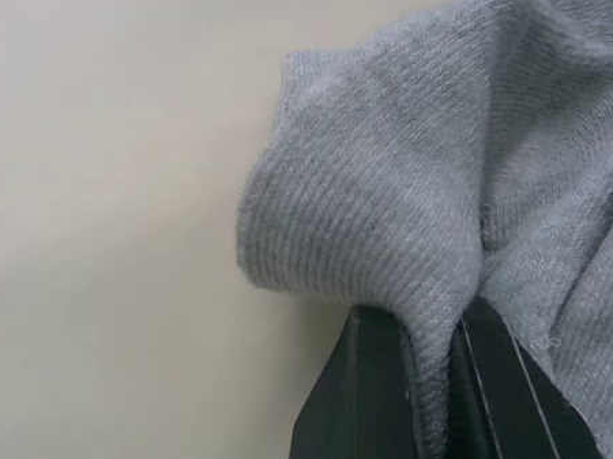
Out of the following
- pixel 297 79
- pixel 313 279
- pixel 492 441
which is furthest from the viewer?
pixel 297 79

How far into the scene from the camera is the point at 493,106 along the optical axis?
10.8 centimetres

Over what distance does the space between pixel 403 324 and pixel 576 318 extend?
3.5 centimetres

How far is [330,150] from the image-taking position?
0.079 m

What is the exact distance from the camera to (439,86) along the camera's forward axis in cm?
8.9

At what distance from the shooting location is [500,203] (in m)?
0.106

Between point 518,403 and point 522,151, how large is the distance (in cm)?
6.3

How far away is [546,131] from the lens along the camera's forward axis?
107mm

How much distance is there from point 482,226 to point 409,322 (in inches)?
1.66

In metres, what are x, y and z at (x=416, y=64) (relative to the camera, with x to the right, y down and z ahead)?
(0.018, -0.027, 0.088)

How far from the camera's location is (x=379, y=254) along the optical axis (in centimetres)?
7.6

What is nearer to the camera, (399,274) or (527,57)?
(399,274)

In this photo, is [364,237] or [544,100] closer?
[364,237]

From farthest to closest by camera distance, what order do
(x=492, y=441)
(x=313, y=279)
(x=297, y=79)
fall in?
(x=297, y=79), (x=313, y=279), (x=492, y=441)

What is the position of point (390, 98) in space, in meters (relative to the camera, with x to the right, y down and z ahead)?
(0.013, -0.021, 0.086)

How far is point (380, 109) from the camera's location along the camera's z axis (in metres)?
0.084

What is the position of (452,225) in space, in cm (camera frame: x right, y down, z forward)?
(2.3, -0.1, 8.2)

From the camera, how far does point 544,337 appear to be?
0.084 meters

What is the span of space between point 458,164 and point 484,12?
2.7 cm

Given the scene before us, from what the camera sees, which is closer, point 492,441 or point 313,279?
point 492,441

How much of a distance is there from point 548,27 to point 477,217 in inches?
1.60

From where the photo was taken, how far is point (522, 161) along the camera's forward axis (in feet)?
0.353
